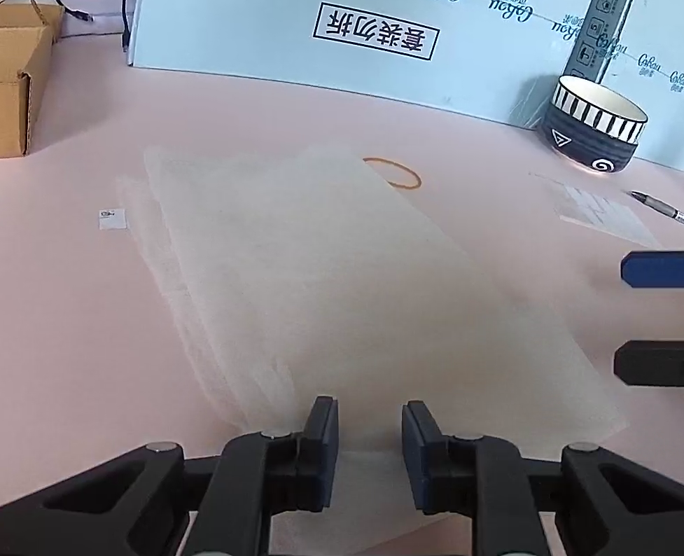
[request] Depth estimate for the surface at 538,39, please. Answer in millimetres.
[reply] 531
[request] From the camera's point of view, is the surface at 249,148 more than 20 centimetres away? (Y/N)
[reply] Y
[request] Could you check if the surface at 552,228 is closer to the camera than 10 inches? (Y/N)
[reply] N
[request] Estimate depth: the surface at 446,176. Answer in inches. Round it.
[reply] 15
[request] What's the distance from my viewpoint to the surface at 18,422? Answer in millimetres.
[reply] 137
